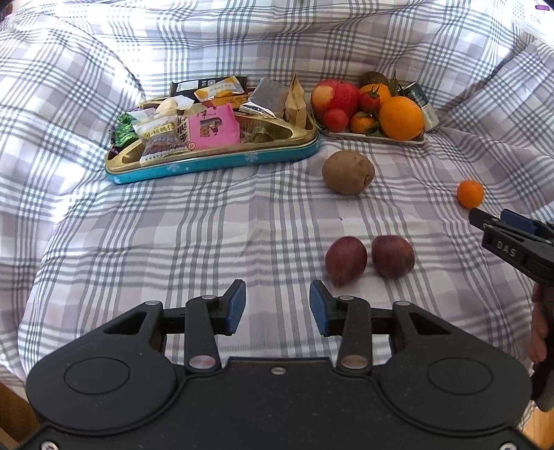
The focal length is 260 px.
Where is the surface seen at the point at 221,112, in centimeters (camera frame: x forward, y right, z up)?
(31.4, -7.6, 15.1)

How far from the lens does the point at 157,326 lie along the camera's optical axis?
7.7 cm

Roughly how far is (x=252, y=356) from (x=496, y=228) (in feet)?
0.736

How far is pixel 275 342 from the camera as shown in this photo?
0.185 m

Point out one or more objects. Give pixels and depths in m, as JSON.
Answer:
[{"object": "teal-and-gold tin", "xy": [215, 163], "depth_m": 0.304}, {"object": "brown kiwi", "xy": [348, 171], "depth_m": 0.258}, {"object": "green drink can", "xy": [424, 104], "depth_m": 0.387}, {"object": "white tray", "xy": [377, 138], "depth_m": 0.347}, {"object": "small mandarin", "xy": [470, 194], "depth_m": 0.258}]

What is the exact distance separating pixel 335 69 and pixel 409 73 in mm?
146

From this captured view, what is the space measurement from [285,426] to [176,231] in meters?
0.238

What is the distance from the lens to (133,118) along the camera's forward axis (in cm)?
31.8

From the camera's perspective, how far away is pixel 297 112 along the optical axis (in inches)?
12.20

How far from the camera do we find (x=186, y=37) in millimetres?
316

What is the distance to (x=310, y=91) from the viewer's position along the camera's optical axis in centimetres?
43.9

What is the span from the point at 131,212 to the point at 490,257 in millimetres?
428

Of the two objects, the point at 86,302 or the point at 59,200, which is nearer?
the point at 86,302

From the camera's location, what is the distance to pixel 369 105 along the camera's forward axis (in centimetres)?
32.9

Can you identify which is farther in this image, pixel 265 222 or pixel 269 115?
pixel 269 115

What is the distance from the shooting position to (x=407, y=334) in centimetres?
6.9

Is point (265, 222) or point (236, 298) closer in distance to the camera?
point (236, 298)

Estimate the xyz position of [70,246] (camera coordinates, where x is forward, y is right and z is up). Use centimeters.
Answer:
(23.2, -24.8, -2.5)
